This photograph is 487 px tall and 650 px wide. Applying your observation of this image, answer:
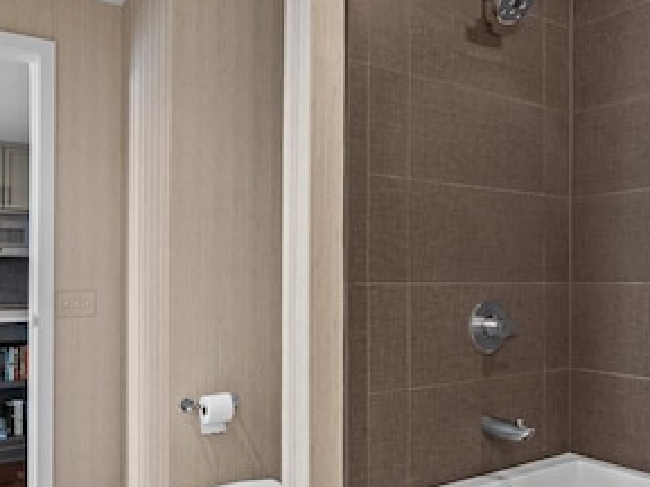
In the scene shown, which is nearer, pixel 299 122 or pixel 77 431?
pixel 299 122

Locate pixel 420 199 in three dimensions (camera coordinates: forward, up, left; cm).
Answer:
(202, 12, -27)

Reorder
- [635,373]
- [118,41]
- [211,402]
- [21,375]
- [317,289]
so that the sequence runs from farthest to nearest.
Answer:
[21,375] > [118,41] > [211,402] > [635,373] > [317,289]

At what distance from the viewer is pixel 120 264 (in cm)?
327

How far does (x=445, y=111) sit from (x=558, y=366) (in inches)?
37.3

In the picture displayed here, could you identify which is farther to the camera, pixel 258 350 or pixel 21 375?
pixel 21 375

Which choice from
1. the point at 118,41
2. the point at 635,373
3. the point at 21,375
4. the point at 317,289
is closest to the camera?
the point at 317,289

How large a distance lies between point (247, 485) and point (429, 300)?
3.45 ft

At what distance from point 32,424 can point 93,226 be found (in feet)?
2.86

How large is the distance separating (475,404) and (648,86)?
3.64ft

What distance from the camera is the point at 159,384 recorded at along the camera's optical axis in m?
2.81

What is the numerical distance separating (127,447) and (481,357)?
1767 mm

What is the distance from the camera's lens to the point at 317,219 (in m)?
1.83

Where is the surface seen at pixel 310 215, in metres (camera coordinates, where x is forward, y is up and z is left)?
(1.83, 0.07, 0.03)

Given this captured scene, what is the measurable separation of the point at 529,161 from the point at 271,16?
133 cm

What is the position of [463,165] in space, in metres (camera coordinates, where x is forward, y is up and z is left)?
(2.12, 0.23, -0.41)

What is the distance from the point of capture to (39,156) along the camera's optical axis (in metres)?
3.08

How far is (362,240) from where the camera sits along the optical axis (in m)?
1.91

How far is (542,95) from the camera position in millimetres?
2346

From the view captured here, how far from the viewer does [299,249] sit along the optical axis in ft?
6.11

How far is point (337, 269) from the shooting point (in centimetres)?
187

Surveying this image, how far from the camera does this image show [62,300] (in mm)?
3129

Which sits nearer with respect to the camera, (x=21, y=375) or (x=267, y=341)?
(x=267, y=341)
